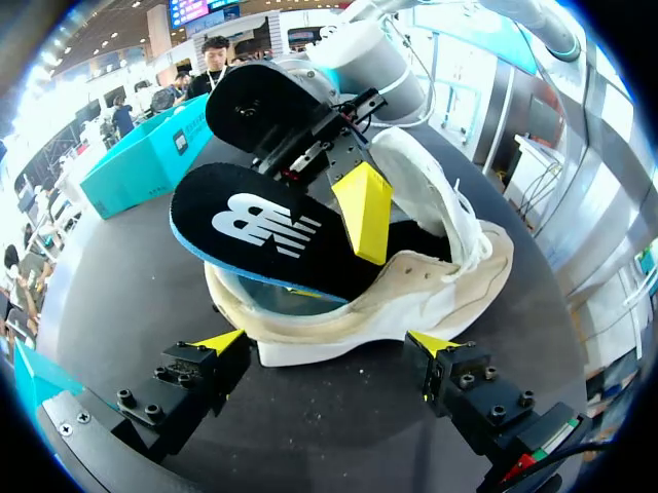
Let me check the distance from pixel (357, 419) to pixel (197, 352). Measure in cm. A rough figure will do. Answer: around 15 cm
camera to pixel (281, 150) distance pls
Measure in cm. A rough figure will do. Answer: around 14 cm
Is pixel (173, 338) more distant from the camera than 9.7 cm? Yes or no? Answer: yes
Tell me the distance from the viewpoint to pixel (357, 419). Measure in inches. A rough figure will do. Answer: around 6 in
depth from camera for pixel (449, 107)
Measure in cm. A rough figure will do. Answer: around 217 cm
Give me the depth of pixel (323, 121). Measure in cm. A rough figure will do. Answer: around 12 cm
